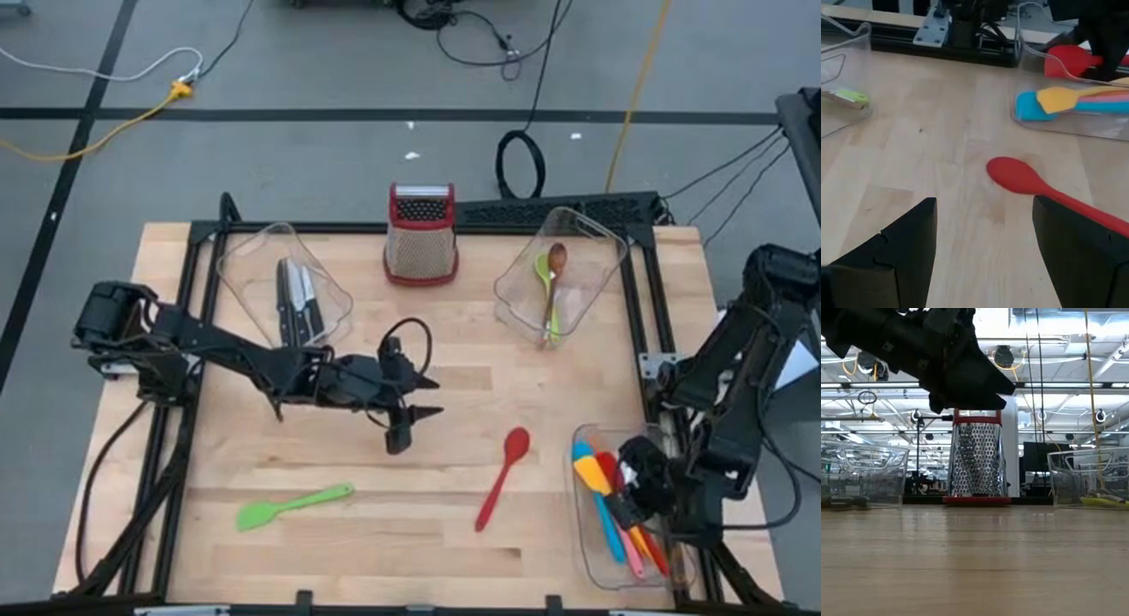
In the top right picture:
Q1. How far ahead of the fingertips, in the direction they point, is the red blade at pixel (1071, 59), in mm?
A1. 284 mm

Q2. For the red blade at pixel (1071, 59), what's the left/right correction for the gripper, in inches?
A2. 5.4 in right

